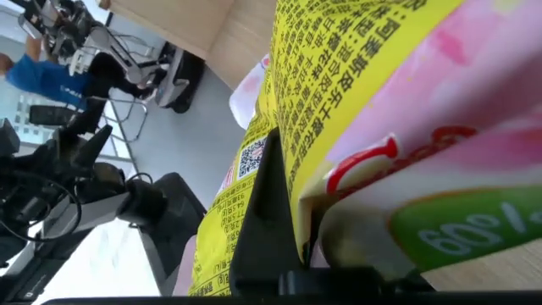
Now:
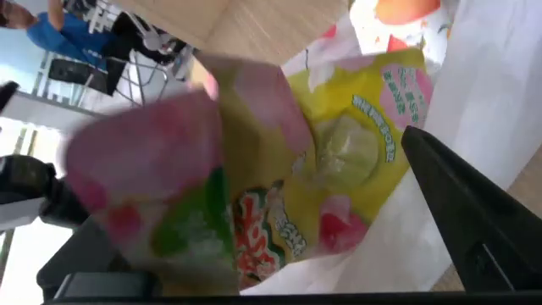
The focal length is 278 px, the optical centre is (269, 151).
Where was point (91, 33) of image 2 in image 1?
[71, 76]
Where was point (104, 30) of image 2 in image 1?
[83, 71]
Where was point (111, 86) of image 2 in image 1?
[93, 124]
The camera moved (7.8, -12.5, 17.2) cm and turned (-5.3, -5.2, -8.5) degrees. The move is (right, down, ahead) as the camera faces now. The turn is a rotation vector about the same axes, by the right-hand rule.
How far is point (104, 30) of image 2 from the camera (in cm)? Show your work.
Match in image 1: (83, 71)
Lens distortion: small
Corrected for the turn = (83, 71) rotated by (5.3, 5.2, 8.5) degrees = (127, 23)
Shift in x = 127 - 104 = 23 px
Pixels from centre = 127 - 269 = -142 px
Depth = (focal length * move right - pixels from centre * move ahead) / shift = (278 * 7.8 - (-142) * 17.2) / 23 = (2168.4 - (-2442.4)) / 23 = 4610.8 / 23 = 200.5 cm
